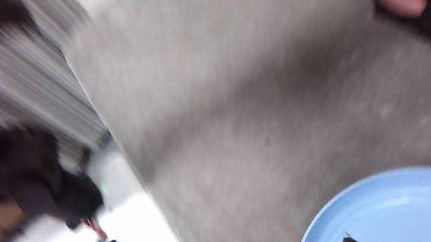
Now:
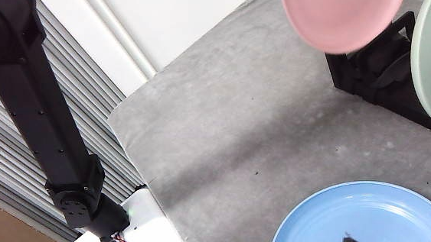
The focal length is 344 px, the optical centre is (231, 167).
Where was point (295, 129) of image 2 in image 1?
[319, 78]
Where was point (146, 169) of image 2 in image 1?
[118, 126]
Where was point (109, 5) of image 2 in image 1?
out of view
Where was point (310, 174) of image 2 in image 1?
[344, 148]
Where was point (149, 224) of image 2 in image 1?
[128, 205]
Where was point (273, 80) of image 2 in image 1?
[285, 0]
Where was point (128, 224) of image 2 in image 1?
[101, 204]
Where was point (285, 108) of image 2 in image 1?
[304, 45]
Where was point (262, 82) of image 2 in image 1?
[268, 2]
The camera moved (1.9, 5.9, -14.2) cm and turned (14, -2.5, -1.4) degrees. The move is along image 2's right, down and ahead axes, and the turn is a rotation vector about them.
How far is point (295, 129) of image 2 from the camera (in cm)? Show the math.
Match in image 1: (319, 78)
Lens distortion: small
Without the rotation = (319, 78) rotated by (-14, 2.5, 1.4) degrees = (333, 166)
Shift in x = 333 - 295 = 38 px
Pixels from centre = 333 - 231 = 102 px
Depth = (focal length × move right - pixels from centre × move ahead) / shift = (344 × 1.9 - 102 × (-14.2)) / 38 = (653.6 - (-1448.4)) / 38 = 2102 / 38 = 55.3 cm
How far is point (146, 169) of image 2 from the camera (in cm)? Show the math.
Match in image 1: (118, 126)
Lens distortion: small
Without the rotation = (118, 126) rotated by (-14, 2.5, 1.4) degrees = (134, 208)
Shift in y = 208 - 169 = 39 px
Pixels from centre = 208 - 167 = 41 px
Depth = (focal length × move down - pixels from centre × move ahead) / shift = (344 × 5.9 - 41 × (-14.2)) / 39 = (2029.6 - (-582.2)) / 39 = 2611.8 / 39 = 67.0 cm
